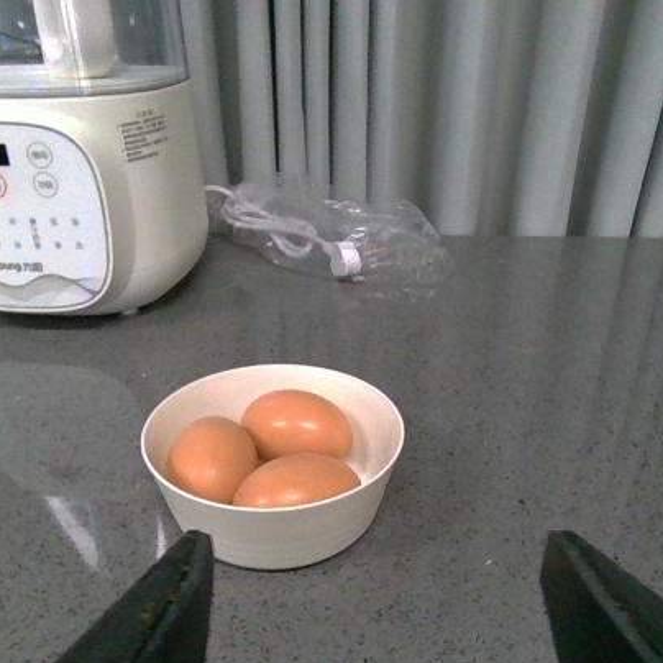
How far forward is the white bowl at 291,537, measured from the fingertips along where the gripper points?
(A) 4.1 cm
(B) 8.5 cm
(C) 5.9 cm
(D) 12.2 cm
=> (D) 12.2 cm
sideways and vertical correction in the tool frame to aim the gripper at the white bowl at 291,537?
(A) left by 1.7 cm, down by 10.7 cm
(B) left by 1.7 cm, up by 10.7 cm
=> (A) left by 1.7 cm, down by 10.7 cm
